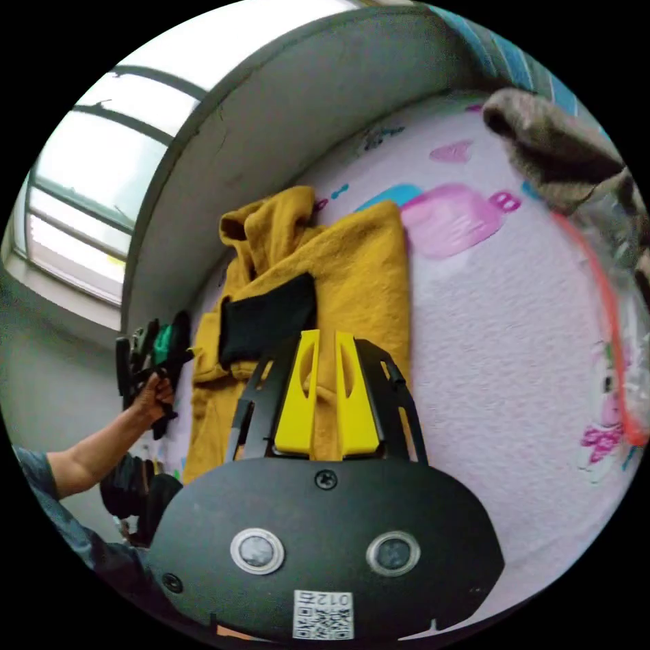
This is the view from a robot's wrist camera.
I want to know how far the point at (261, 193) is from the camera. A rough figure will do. ~0.47 metres
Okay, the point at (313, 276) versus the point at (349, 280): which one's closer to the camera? the point at (349, 280)
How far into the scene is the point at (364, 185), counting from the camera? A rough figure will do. ~0.25 metres
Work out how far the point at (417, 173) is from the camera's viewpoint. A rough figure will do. ~0.19 metres
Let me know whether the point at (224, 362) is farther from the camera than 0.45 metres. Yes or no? no
